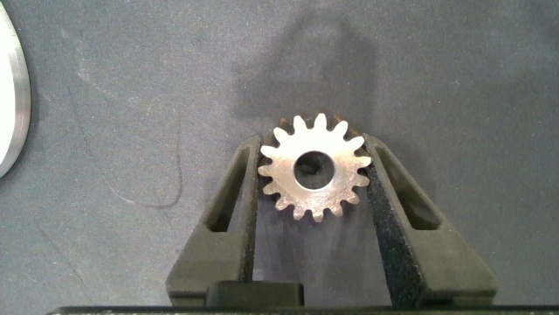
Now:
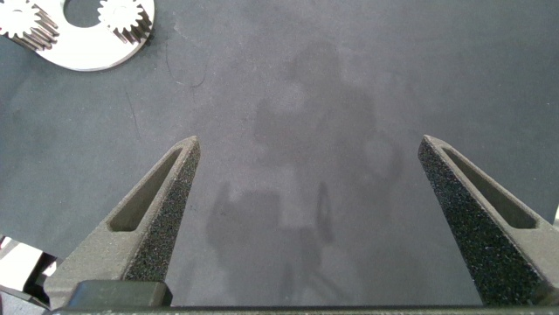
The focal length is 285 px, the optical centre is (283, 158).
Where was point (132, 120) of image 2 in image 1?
[74, 278]
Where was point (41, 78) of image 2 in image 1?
out of view
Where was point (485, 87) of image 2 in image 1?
out of view
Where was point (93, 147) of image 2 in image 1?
out of view
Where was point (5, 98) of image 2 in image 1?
out of view
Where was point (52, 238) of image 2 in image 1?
out of view
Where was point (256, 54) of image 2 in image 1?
[290, 110]
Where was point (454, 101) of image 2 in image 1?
out of view
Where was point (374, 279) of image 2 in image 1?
out of view
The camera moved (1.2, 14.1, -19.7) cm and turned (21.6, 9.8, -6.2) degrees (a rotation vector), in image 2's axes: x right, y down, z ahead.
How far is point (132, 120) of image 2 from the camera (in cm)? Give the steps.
Same point in image 1: (74, 278)
Lens distortion: small
With the camera's turn undone = (74, 278) rotated by (-21.6, -9.8, 6.2) degrees = (-127, 441)
Shift in y = 441 - 120 = 321 px
Pixels from centre = 441 - 158 = 283 px
Depth = (focal length * move down - pixels from centre * move ahead) / shift = (285 * 14.1 - 283 * (-19.7)) / 321 = (4018.5 - (-5575.1)) / 321 = 9593.6 / 321 = 29.9 cm
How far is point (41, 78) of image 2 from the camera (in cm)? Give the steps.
Same point in image 1: out of view, so can't triangulate
Depth by eye ≈ 29.3 cm
